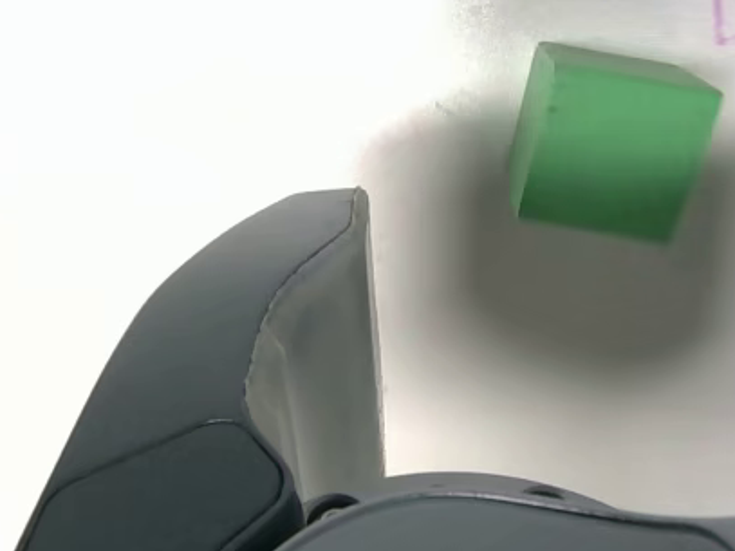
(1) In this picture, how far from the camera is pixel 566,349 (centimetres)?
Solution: 24.4 cm
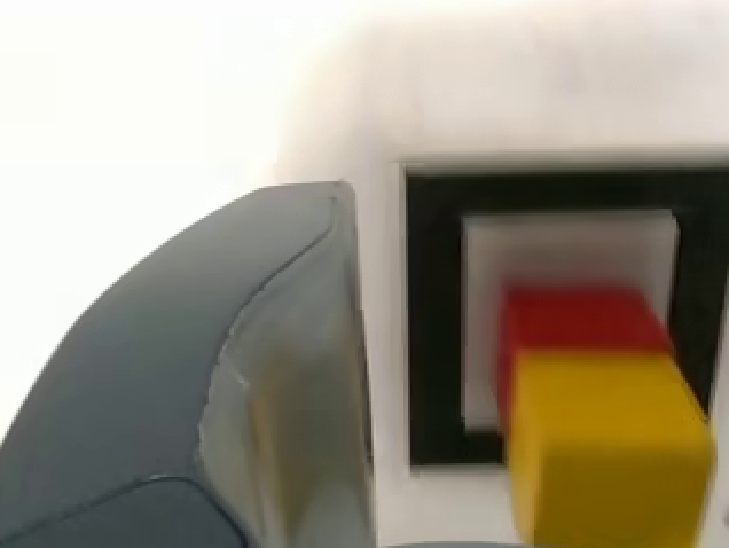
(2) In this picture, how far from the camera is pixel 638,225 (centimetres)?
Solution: 26.3 cm
